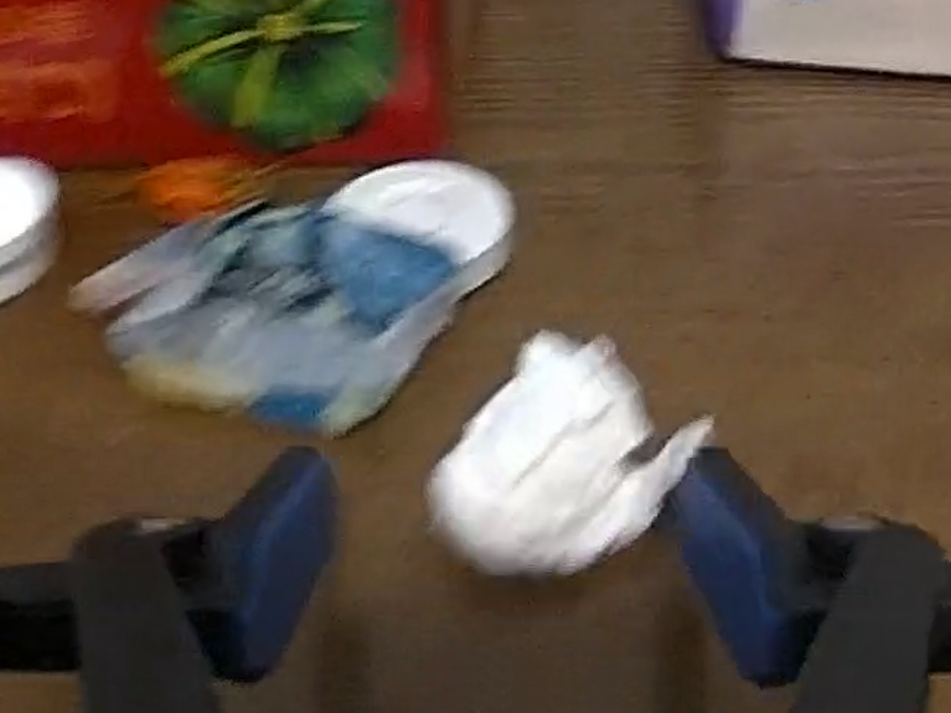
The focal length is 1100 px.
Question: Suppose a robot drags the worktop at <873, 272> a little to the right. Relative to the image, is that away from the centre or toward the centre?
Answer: Away from the centre

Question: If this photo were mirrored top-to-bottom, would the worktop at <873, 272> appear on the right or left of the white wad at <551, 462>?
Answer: Right

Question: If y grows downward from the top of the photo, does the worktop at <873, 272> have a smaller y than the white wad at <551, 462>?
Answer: Yes

